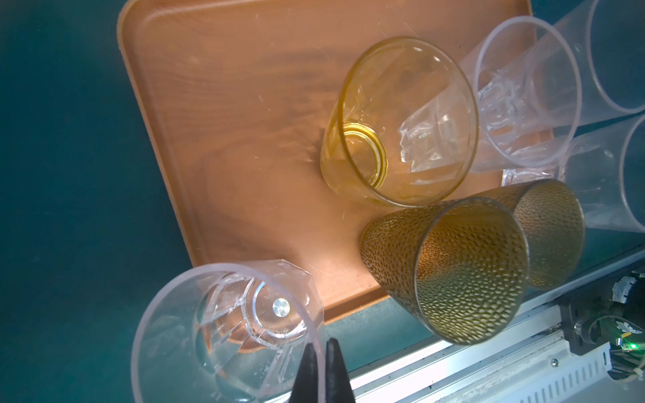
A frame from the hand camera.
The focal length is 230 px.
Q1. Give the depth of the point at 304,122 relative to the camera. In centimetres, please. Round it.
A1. 20 centimetres.

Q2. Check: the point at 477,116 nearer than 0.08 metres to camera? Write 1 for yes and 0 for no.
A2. 0

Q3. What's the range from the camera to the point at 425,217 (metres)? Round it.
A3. 0.13 metres.

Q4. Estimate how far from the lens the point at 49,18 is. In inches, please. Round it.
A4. Its depth is about 6 inches.

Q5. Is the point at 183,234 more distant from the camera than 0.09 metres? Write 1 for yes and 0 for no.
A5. 1

